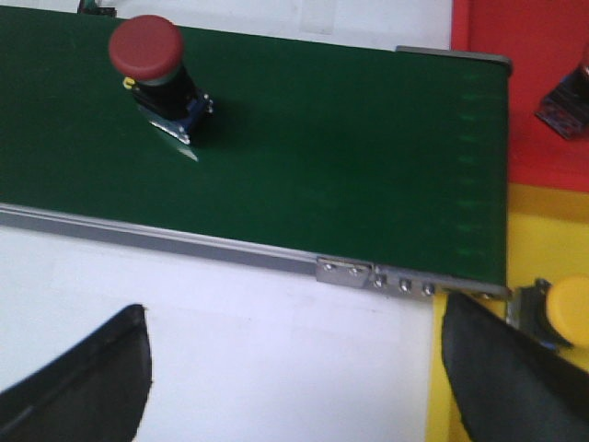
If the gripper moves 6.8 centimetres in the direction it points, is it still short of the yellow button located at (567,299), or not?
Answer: Yep.
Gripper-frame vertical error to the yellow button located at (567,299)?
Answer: 62 millimetres down.
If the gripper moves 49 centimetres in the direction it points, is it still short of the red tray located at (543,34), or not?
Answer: Nope.
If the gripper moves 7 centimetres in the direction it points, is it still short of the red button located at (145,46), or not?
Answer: Yep.
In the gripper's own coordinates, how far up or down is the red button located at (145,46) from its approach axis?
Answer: 67 millimetres up.
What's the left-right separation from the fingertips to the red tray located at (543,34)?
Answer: 213 millimetres right.
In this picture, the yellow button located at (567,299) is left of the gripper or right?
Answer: Right.
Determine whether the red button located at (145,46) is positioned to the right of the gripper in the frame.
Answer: Nope.
